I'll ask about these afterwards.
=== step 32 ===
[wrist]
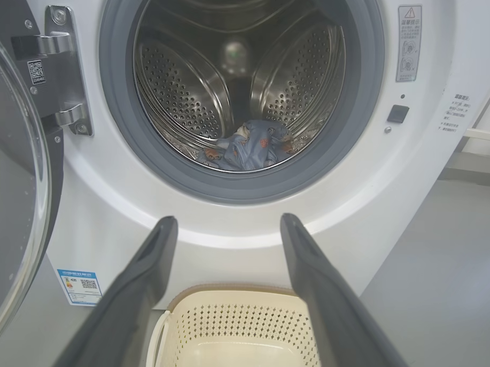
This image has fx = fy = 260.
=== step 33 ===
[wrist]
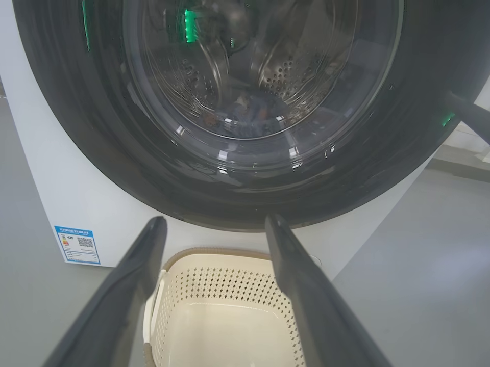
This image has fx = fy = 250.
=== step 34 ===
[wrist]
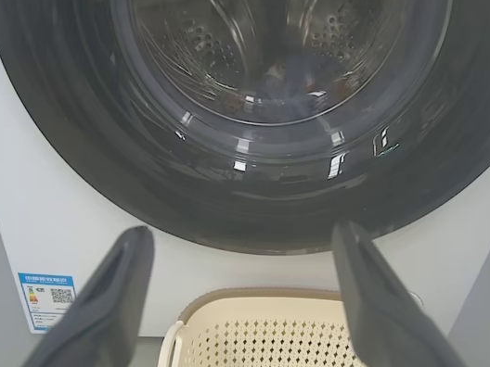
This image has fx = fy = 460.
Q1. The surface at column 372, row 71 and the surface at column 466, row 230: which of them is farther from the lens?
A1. The surface at column 466, row 230 is further away.

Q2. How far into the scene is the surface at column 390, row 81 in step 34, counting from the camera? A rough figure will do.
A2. 434 mm.

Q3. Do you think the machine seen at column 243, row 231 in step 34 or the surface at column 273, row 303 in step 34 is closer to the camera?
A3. Closer: the machine seen at column 243, row 231 in step 34

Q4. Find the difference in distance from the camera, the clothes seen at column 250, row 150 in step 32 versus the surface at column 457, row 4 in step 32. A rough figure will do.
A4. 271 mm more distance.

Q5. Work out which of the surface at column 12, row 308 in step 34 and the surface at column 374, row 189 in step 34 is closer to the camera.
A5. That's the surface at column 374, row 189 in step 34.

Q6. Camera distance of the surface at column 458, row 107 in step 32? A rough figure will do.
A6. It's roughly 312 mm from the lens.

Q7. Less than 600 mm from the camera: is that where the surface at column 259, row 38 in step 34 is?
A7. Yes.

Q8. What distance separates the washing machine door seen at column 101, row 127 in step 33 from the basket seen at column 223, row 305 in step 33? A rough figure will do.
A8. approx 416 mm

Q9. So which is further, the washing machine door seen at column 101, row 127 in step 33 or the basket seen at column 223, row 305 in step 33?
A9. The basket.

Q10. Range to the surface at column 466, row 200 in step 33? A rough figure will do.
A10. About 1168 mm.

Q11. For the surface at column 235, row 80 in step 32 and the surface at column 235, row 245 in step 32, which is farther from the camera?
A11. It would be the surface at column 235, row 80 in step 32.

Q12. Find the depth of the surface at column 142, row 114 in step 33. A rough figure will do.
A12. 294 mm, roughly.

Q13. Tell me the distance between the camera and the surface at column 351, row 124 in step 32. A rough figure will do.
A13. Close to 338 mm.

